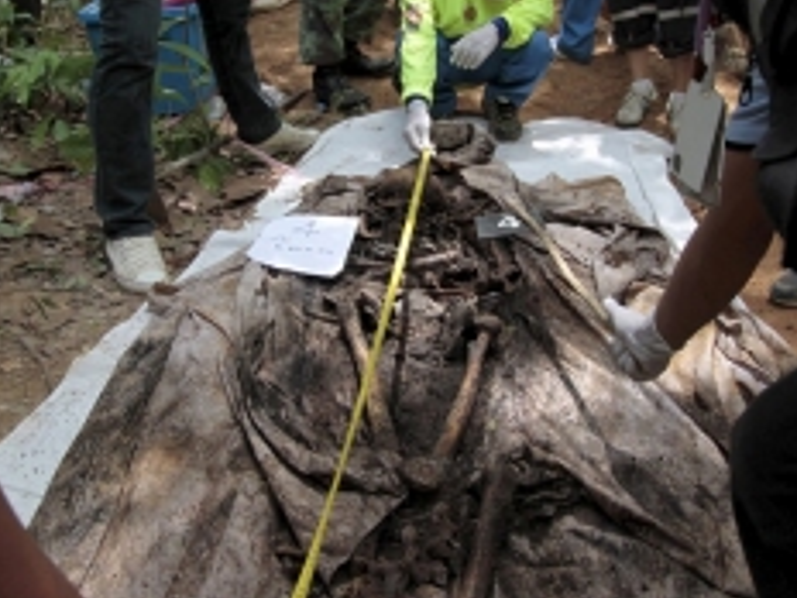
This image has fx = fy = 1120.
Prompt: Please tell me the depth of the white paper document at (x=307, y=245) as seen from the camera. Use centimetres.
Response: 199.7 centimetres

